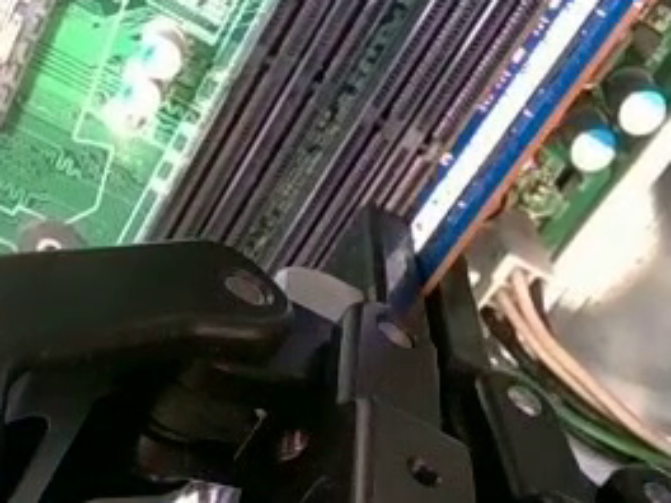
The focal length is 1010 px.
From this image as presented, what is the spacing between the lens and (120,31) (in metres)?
0.16

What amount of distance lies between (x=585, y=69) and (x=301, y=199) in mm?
52

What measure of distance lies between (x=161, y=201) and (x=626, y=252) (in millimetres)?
93

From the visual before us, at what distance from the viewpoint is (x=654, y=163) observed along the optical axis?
0.19m

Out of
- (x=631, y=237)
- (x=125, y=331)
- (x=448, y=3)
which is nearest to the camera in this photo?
(x=125, y=331)

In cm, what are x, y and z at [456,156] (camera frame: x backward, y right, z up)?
(-16.4, 2.0, 1.5)

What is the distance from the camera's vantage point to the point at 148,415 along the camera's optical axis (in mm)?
105

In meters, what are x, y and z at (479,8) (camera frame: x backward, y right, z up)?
(-0.157, 0.022, 0.037)

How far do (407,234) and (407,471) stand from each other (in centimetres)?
6.7

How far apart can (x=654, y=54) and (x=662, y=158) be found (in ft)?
0.09

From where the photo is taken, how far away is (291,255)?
0.583ft

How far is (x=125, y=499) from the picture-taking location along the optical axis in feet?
0.35

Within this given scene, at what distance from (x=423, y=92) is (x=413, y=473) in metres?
0.09

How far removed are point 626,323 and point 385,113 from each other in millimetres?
80

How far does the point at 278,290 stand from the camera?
0.377 feet

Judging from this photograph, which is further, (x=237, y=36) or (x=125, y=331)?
(x=237, y=36)

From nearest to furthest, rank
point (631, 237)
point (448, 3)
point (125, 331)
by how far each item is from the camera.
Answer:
point (125, 331), point (448, 3), point (631, 237)

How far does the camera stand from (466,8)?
157 mm

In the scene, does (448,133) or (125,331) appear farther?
(448,133)

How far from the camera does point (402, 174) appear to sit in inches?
6.65

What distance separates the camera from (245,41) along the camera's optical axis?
0.536ft

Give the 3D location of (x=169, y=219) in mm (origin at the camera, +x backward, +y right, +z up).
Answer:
(-174, -28, 5)
